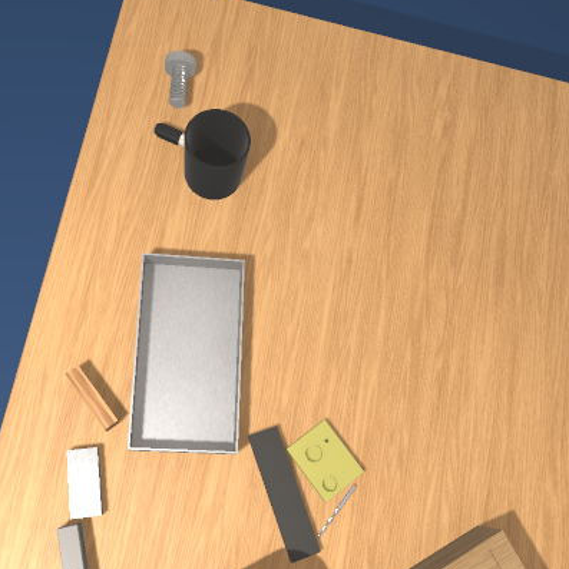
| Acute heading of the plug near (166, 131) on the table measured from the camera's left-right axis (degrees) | 22 |
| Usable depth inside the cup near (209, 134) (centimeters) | 7.4 |
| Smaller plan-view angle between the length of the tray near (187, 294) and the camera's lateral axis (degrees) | 89 |
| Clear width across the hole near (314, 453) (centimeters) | 1.9 |
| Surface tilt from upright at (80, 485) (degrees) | 90 |
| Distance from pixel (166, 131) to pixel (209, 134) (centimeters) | 5.6 |
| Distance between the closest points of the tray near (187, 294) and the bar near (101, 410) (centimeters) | 1.2 |
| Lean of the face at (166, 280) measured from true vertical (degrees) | 90 |
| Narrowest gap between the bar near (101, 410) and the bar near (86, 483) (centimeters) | 1.9 |
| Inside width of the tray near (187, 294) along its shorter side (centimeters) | 11.1 |
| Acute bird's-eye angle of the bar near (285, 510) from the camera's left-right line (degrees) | 70 |
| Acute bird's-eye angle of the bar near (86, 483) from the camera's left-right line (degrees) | 82 |
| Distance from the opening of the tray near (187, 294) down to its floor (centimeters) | 2.9 |
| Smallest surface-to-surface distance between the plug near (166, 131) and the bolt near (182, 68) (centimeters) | 2.5 |
